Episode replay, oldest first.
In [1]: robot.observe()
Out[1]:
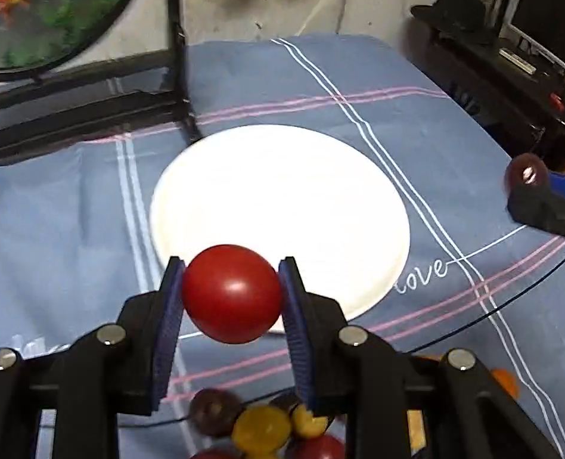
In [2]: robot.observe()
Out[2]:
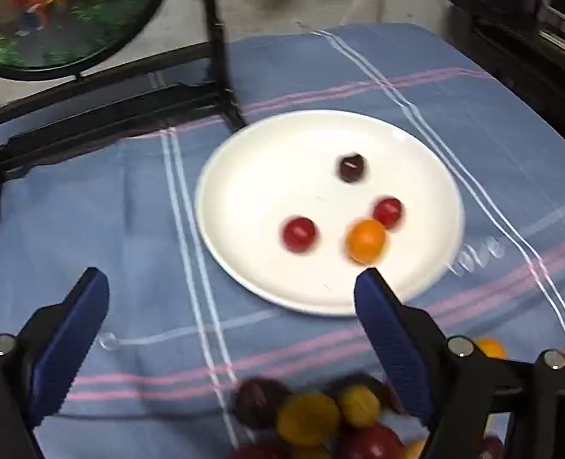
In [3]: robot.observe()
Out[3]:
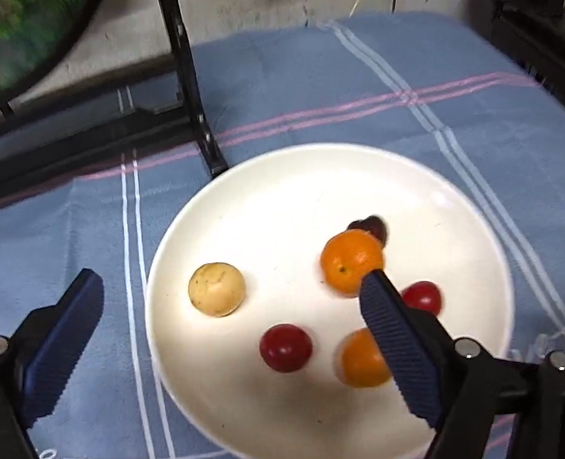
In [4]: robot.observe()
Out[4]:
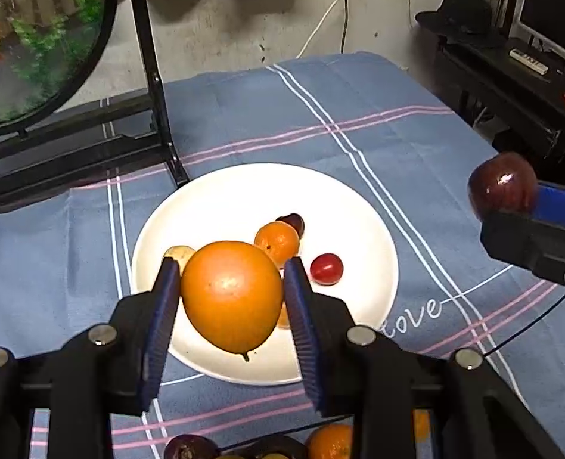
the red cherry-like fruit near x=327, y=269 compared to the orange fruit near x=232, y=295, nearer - The orange fruit.
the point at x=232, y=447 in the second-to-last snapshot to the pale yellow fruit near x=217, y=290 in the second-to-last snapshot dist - 0.103 m.
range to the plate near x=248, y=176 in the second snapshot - 0.385 m.
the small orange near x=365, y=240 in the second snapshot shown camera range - 0.306 m.
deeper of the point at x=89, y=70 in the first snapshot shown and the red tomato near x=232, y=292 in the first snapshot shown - The point at x=89, y=70 in the first snapshot shown.
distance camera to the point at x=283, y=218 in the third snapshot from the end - 0.360 m.
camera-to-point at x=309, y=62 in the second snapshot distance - 0.527 m.
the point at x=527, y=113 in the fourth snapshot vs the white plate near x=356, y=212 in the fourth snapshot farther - The point at x=527, y=113 in the fourth snapshot.
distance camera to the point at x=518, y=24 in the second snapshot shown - 0.874 m.
